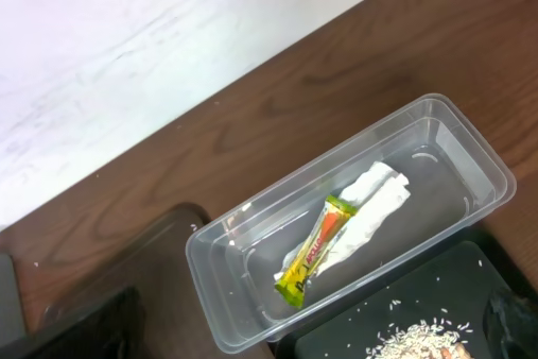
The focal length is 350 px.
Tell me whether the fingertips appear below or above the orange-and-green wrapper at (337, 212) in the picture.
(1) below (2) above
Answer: 1
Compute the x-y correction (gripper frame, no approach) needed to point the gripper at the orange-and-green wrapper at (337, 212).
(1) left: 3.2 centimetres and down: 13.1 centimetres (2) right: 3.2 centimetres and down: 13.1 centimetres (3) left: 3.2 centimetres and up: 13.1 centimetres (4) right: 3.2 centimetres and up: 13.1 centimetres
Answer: 2
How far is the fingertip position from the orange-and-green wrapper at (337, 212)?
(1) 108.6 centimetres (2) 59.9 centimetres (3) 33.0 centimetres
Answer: 3
